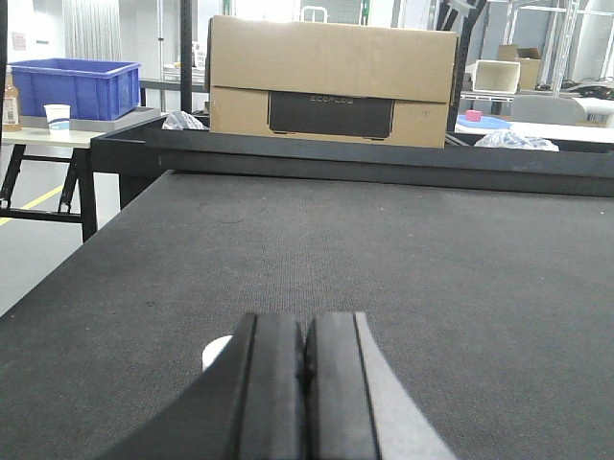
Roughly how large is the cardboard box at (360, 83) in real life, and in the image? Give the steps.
True span: about 46.5 cm
Endpoints: (209, 73), (450, 90)
Span in the image = sqrt((450 - 209)^2 + (90 - 73)^2) = 242 px
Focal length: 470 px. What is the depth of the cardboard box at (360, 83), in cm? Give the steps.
Distance = focal length * true span / span in the image = 470 * 46.5 / 242 = 90.3 cm
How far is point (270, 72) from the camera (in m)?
0.890
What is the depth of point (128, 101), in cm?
157.2
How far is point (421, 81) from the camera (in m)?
0.912
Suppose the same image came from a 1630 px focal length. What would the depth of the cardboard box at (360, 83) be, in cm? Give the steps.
Distance = focal length * true span / span in the image = 1630 * 46.5 / 242 = 313.2 cm
